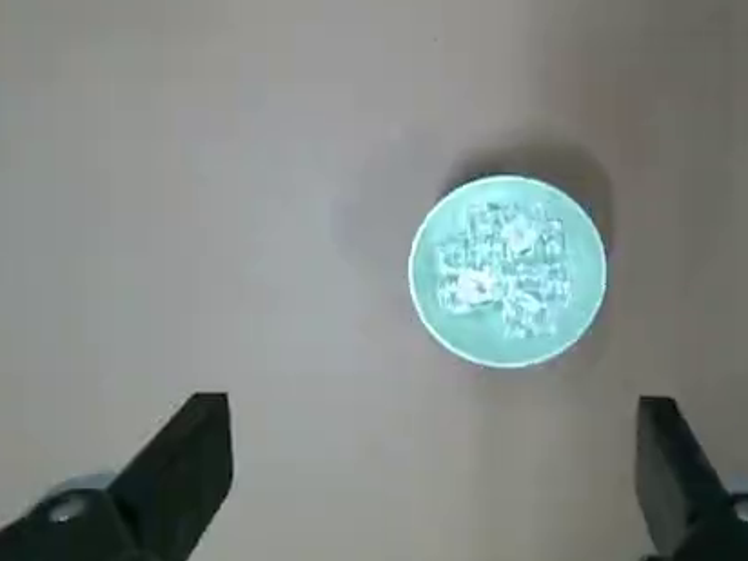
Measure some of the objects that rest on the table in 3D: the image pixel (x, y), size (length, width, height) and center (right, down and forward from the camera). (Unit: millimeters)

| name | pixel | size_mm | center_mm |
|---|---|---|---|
| mint green bowl | [478, 340] | [137, 130, 41] | [96, -8, 504] |

